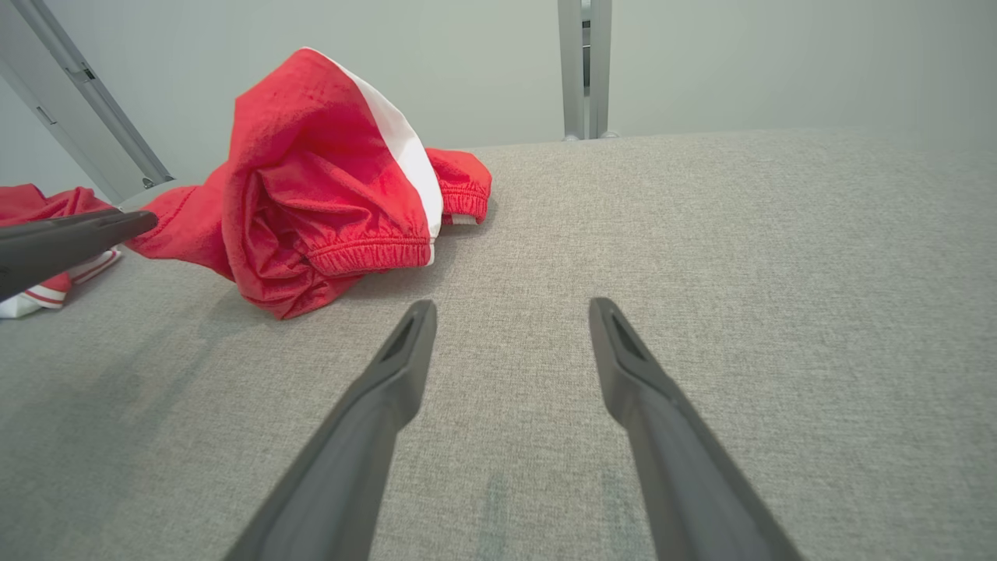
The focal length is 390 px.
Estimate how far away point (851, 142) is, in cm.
32.5
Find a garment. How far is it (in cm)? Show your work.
Position in the image: (327, 201)
Edges: (253, 302), (389, 103)
Apparent size = √((389 - 253)² + (302 - 103)²) = 241 px
True size ≈ 14.2 cm
Distance from the camera = focal length · true size / apparent size = 390 · 14.2 / 241 = 23.0 cm
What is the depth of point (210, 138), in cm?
82.8
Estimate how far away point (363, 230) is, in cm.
22.4
